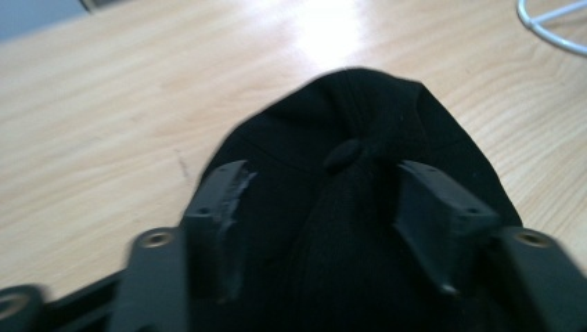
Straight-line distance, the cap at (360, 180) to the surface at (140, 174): 6.8 inches.
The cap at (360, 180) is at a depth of 5.6 inches.
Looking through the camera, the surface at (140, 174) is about 9.1 inches away.
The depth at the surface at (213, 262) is 2.7 inches.
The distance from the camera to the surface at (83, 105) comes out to 10.9 inches.
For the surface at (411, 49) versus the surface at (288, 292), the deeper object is the surface at (411, 49).
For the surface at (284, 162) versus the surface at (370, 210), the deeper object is the surface at (284, 162).
